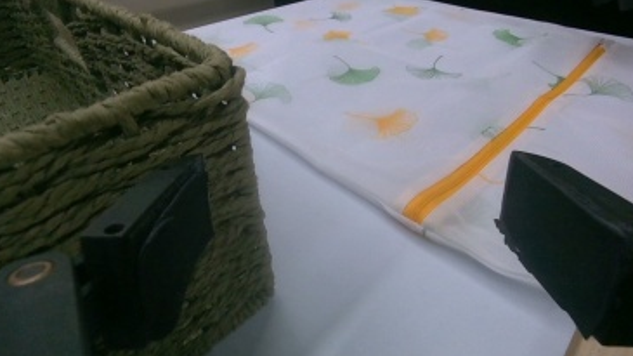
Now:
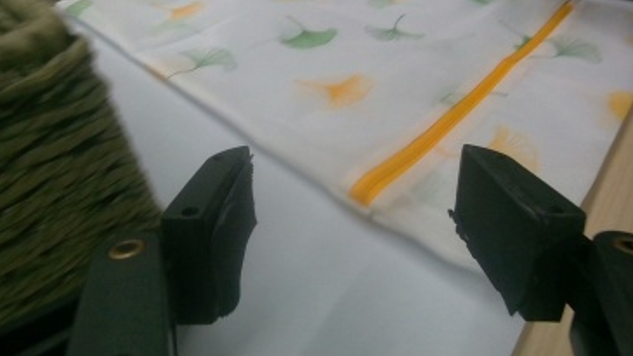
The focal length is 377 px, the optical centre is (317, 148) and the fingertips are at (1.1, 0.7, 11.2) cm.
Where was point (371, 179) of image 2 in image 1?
[422, 200]
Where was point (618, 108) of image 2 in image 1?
out of view
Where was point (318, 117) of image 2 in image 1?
[369, 145]
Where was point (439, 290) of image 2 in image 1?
[491, 299]
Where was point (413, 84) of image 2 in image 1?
[455, 117]
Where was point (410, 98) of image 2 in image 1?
[452, 130]
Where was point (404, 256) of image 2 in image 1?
[457, 268]
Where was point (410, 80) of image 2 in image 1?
[451, 114]
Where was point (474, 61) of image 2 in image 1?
[511, 98]
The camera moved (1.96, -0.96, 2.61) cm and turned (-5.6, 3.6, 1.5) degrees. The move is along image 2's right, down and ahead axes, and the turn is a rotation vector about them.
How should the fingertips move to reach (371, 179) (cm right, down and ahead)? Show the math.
Same point in image 1: (422, 200)
Lens distortion: small
Corrected for the turn = (422, 200) rotated by (5.6, -3.6, -1.5) degrees = (397, 160)
Disparity in x = 397 - 371 = 26 px
Pixels from centre = 397 - 317 = 80 px
Depth = (focal length · move right - pixels from centre · move ahead) / disparity = (377 · 1.96 - 80 · 2.61) / 26 = (738.92 - 208.8) / 26 = 530.12 / 26 = 20.4 cm
Right of the camera = (x - centre x) · depth / focal length = (371 - 317) · 20.4 / 377 = 2.9 cm
Down from the camera = (y - centre y) · depth / focal length = (179 - 148) · 20.4 / 377 = 1.7 cm
Offset = (right, down, depth) - fingertips = (2.9, 1.7, 20.4) - (1.1, 0.7, 11.2) = (1.8, 1.0, 9.2) cm
If I closed now, would that point be between the fingertips? no
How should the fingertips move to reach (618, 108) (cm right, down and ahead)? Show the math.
Same point in image 1: out of view, so can't triangulate
Depth ≈ 27.2 cm
Right of the camera ≈ 22.0 cm
Down from the camera ≈ -2.9 cm
Offset = (right, down, depth) - fingertips = (22.0, -2.9, 27.2) - (1.1, 0.7, 11.2) = (20.9, -3.6, 16.0) cm
If I closed now, would that point be between the fingertips? no
